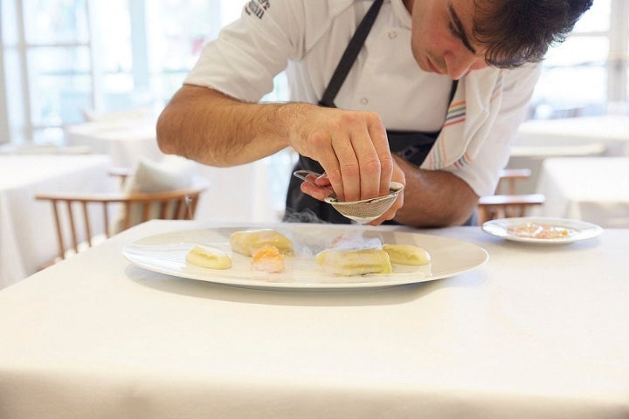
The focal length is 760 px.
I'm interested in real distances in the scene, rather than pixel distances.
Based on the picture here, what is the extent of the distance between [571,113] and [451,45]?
526 cm

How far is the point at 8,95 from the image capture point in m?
7.04

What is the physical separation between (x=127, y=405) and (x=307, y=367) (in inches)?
6.7

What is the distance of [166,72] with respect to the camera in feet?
24.4

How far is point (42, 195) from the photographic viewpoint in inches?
103

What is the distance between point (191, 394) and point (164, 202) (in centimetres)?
211

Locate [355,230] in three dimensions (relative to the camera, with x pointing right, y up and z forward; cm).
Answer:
(7, -4, 127)

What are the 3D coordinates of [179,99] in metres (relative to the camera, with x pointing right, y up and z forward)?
(-0.26, 0.21, 1.45)

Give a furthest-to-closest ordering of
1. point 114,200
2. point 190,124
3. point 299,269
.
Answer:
point 114,200
point 190,124
point 299,269

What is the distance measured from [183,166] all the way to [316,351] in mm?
2166

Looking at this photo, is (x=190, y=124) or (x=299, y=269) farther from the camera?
(x=190, y=124)

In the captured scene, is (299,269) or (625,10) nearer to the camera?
(299,269)

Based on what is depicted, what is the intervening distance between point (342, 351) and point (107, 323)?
0.87ft

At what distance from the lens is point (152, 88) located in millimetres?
7438

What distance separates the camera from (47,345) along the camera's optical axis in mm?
761

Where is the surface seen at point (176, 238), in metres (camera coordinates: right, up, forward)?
(-0.21, -0.04, 1.16)

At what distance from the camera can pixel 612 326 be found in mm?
818

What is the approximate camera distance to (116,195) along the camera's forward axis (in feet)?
8.68

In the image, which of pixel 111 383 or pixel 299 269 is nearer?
pixel 111 383

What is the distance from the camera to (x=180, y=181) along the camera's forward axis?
2.79m

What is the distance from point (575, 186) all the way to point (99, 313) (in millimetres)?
1731

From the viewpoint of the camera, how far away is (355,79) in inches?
63.1

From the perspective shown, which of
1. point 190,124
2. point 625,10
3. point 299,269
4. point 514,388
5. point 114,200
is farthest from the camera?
point 625,10
